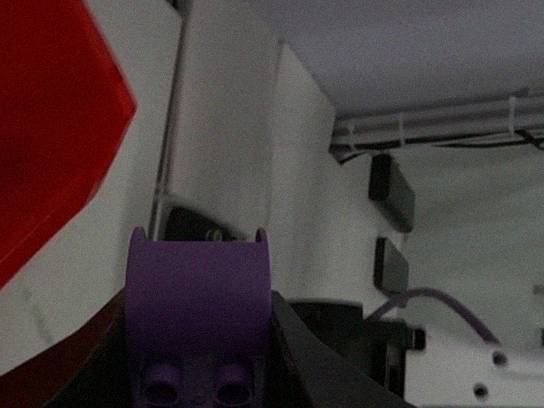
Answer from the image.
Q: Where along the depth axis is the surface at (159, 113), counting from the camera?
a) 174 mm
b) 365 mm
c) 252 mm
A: b)
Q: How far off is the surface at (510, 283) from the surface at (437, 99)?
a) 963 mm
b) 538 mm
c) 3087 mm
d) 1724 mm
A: d)
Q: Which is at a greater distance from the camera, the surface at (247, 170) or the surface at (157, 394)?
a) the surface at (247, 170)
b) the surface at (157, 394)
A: a)
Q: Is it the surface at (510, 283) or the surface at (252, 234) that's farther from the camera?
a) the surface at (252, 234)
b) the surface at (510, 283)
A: b)
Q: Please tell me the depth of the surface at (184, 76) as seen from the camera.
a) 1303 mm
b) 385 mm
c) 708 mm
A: b)
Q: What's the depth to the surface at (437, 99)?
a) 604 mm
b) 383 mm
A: a)
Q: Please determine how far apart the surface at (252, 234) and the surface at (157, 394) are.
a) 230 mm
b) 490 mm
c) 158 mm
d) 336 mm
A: d)
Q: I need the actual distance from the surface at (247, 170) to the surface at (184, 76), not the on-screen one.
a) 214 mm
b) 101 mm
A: b)
